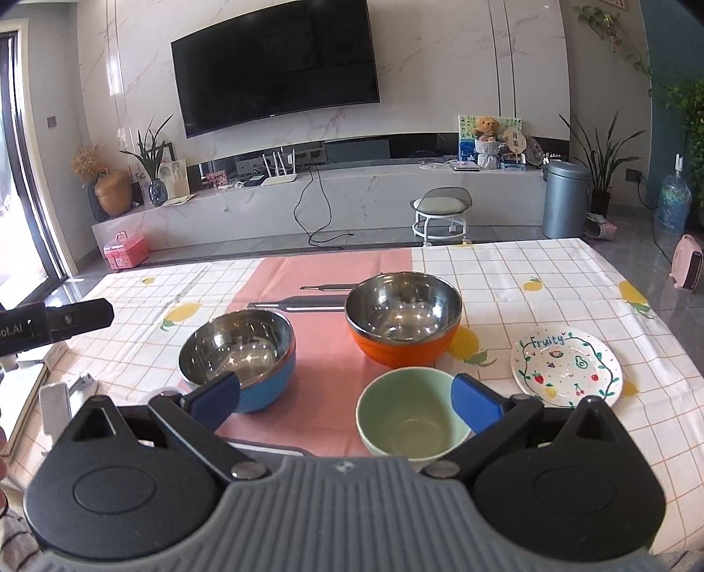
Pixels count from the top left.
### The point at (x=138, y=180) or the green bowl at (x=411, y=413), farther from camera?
the point at (x=138, y=180)

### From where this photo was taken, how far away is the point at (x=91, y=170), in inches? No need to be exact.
71 inches

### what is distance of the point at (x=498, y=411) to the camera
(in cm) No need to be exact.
9 centimeters

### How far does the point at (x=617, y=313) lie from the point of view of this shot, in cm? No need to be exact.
37 centimeters

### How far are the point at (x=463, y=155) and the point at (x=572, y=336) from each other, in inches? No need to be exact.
65 inches

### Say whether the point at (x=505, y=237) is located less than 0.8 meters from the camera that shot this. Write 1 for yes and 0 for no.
0

